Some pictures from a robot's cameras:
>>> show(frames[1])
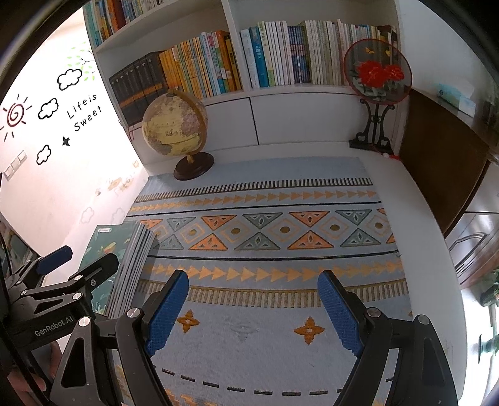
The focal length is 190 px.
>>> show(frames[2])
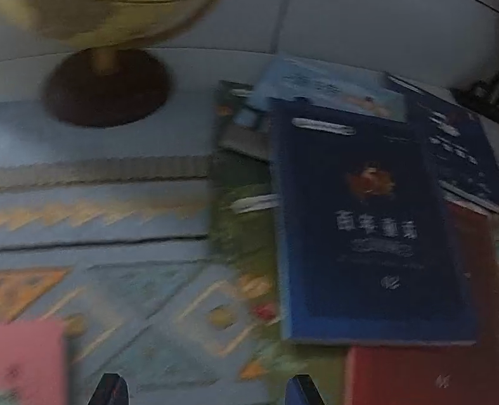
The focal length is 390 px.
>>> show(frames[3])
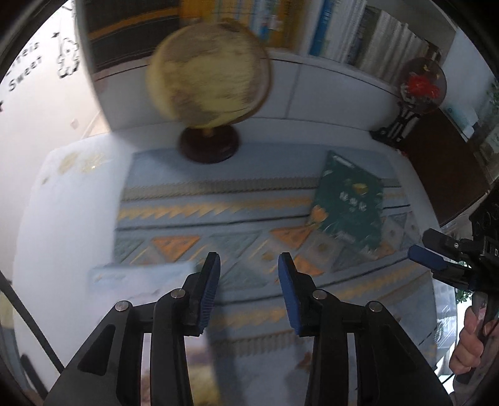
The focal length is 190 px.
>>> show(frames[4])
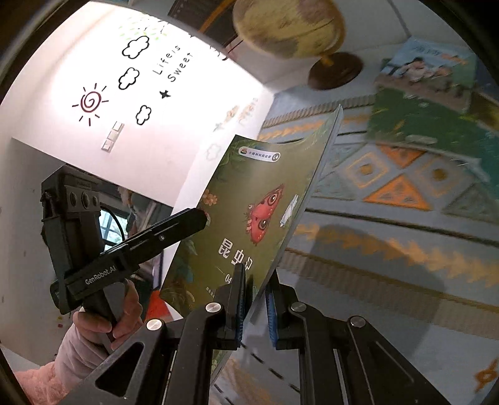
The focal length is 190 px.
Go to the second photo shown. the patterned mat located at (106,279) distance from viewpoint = 25.5 centimetres.
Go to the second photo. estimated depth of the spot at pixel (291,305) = 24.4 centimetres.
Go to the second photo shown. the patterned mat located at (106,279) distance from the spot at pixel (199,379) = 9.5 centimetres.
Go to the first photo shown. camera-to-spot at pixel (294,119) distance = 52.7 centimetres.
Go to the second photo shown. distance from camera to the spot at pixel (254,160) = 34.6 centimetres.
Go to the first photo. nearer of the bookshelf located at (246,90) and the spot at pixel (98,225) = The spot at pixel (98,225).
